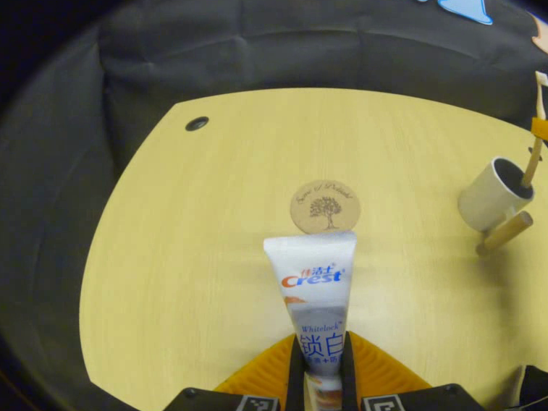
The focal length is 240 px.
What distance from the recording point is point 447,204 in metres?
0.290

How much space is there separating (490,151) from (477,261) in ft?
1.140

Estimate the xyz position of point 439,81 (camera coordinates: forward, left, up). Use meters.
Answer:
(0.521, -0.512, 0.511)

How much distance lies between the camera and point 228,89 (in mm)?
806

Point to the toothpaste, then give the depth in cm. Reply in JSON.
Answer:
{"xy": [313, 284], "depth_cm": 8.8}

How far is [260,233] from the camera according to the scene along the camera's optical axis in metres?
0.311

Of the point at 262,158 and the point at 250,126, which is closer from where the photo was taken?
the point at 262,158

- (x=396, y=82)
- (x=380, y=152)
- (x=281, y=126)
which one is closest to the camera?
(x=380, y=152)

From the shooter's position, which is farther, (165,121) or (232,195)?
(165,121)

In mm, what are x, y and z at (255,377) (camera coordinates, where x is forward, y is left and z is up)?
(76, 14, -86)

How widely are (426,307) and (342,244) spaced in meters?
0.228

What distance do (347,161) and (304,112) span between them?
212 mm

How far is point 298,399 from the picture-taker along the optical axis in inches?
2.27

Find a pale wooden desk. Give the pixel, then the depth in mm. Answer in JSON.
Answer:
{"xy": [205, 255], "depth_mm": 304}

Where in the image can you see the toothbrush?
(533, 162)

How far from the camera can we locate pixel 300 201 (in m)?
0.333

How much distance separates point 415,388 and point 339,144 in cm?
41.7

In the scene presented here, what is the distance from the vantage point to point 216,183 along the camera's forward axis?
1.263ft

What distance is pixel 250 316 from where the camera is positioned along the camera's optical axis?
9.58 inches

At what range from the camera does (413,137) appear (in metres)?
0.396
